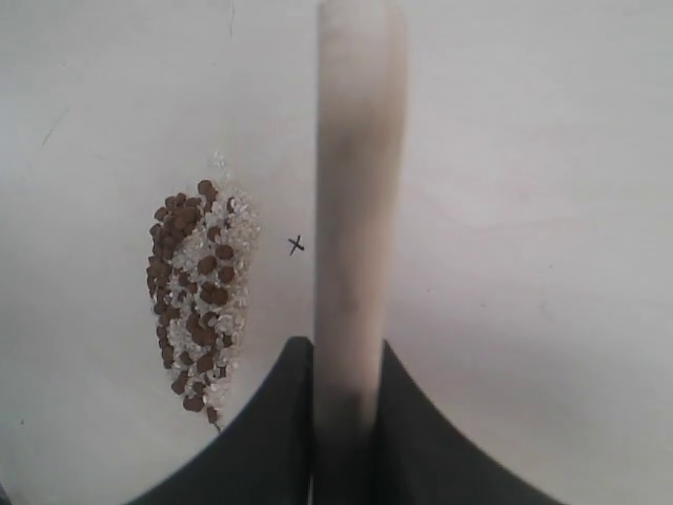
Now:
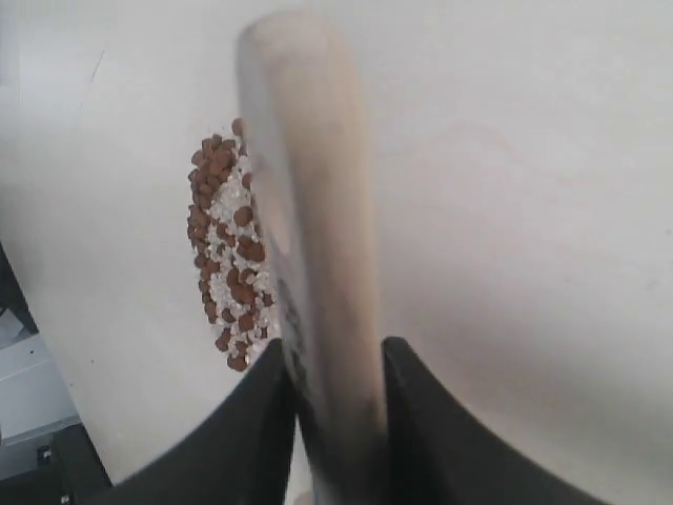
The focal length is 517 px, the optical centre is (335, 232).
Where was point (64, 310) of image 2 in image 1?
out of view
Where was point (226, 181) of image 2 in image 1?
[190, 234]
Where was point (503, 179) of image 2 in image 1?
[430, 229]
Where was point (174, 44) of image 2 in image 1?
[140, 113]
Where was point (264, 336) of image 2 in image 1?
[222, 375]
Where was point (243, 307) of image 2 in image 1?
[203, 349]
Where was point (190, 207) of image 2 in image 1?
[150, 259]
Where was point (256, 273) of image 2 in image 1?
[217, 315]
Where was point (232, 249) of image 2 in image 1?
[194, 295]
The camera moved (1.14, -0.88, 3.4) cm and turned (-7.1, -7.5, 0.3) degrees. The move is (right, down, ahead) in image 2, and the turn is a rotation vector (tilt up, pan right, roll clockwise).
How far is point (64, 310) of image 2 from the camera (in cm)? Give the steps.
Match in image 1: out of view, so can't triangulate
Depth by eye ~ 56.9 cm
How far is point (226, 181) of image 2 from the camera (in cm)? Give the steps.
Match in image 1: (190, 234)
Lens distortion: small
Corrected for the turn = (190, 234) rotated by (7.1, 7.5, -0.3) degrees = (260, 171)
Disparity in x = 260 - 226 = 34 px
Pixels from centre = 260 - 335 = -75 px
Depth = (focal length * move right - pixels from centre * move ahead) / disparity = (517 * 1.14 - (-75) * 3.4) / 34 = (589.38 - (-255)) / 34 = 844.38 / 34 = 24.8 cm
